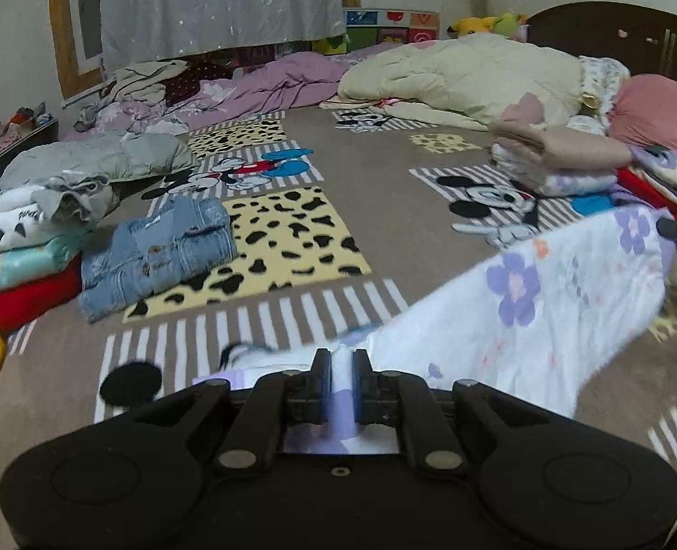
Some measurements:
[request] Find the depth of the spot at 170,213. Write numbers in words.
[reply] Fifty-one centimetres.
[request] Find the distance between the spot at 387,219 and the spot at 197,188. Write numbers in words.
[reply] Thirty-nine centimetres.
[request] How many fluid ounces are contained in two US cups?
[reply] Two US cups contain 16 US fluid ounces.
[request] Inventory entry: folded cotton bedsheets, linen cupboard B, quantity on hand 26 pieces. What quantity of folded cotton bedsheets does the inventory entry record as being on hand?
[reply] The inventory entry records 26 pieces on hand.
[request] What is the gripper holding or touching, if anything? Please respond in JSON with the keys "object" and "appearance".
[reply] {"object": "piece of fabric", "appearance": "white with purple flowers"}
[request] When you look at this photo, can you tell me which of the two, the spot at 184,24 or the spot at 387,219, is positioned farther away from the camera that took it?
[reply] The spot at 184,24.
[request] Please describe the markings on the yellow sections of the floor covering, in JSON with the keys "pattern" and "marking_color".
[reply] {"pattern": "irregular animal-print spots", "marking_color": "black"}
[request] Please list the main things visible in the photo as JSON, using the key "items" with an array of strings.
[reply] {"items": ["black gripper", "floral fabric", "patterned carpet", "folded denim garment", "stacks of folded textiles", "cream-colored bedding", "purple bedding", "curtain", "dark wooden headboard"]}
